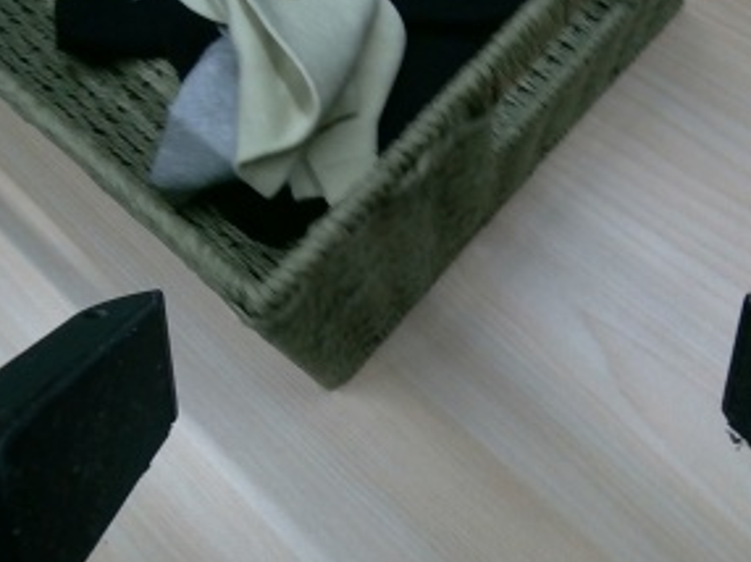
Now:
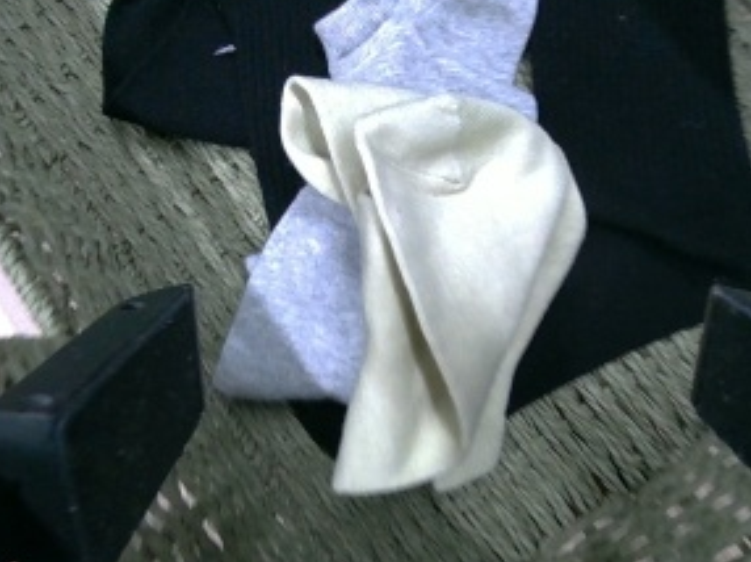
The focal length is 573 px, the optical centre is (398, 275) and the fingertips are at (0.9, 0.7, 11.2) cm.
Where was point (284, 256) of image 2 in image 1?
[193, 86]
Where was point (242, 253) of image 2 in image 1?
[167, 110]
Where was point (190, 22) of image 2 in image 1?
out of view
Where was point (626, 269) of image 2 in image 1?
[446, 54]
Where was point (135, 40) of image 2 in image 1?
[76, 6]
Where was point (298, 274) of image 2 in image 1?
[203, 93]
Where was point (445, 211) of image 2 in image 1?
[289, 7]
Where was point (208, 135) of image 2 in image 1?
[134, 44]
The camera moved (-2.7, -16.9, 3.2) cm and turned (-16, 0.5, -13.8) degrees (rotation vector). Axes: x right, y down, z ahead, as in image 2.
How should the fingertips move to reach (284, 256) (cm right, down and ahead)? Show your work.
Match in image 1: (193, 86)
Lens distortion: small
Without the rotation = (193, 86) rotated by (16, -0.5, 13.8) degrees = (234, -170)
Shift in y = -170 - 256 = -426 px
Pixels from centre = -170 - 275 = -445 px
Depth = (focal length · move down - pixels from centre · move ahead) / shift = (573 · (-16.9) - (-445) · 3.2) / (-426) = (-9683.7 - (-1424)) / (-426) = -8259.7 / (-426) = 19.4 cm
Right of the camera = (x - centre x) · depth / focal length = (284 - 398) · 19.4 / 573 = -3.9 cm
Down from the camera = (y - centre y) · depth / focal length = (256 - 275) · 19.4 / 573 = -0.6 cm
Offset = (right, down, depth) - fingertips = (-3.9, -0.6, 19.4) - (0.9, 0.7, 11.2) = (-4.8, -1.3, 8.2) cm
Between the fingers? no
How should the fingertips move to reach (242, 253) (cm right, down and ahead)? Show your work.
Match in image 1: (167, 110)
Lens distortion: small
Without the rotation = (167, 110) rotated by (16, -0.5, 13.8) degrees = (200, -146)
Shift in y = -146 - 253 = -399 px
Pixels from centre = -146 - 275 = -421 px
Depth = (focal length · move down - pixels from centre · move ahead) / shift = (573 · (-16.9) - (-421) · 3.2) / (-399) = (-9683.7 - (-1347.2)) / (-399) = -8336.5 / (-399) = 20.9 cm
Right of the camera = (x - centre x) · depth / focal length = (242 - 398) · 20.9 / 573 = -5.7 cm
Down from the camera = (y - centre y) · depth / focal length = (253 - 275) · 20.9 / 573 = -0.8 cm
Offset = (right, down, depth) - fingertips = (-5.7, -0.8, 20.9) - (0.9, 0.7, 11.2) = (-6.6, -1.5, 9.7) cm
Between the fingers? no
